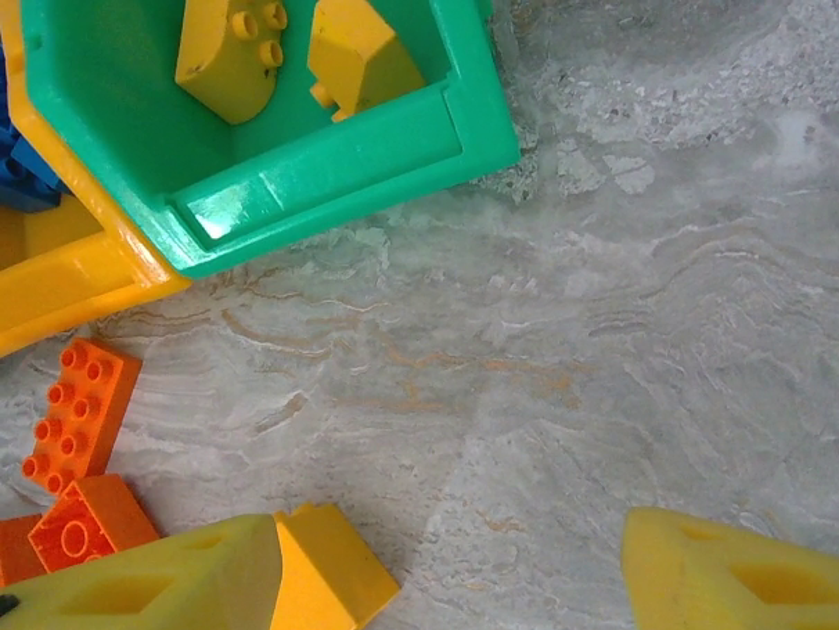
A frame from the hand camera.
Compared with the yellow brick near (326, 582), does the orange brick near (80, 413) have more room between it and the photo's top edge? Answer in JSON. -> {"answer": "no"}
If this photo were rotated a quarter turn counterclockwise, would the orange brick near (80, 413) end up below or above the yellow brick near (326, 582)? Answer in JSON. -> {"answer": "below"}
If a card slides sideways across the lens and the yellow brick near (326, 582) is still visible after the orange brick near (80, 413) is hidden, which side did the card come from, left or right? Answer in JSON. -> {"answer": "left"}
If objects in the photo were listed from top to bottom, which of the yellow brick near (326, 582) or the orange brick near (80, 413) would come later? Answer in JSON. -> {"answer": "the yellow brick"}
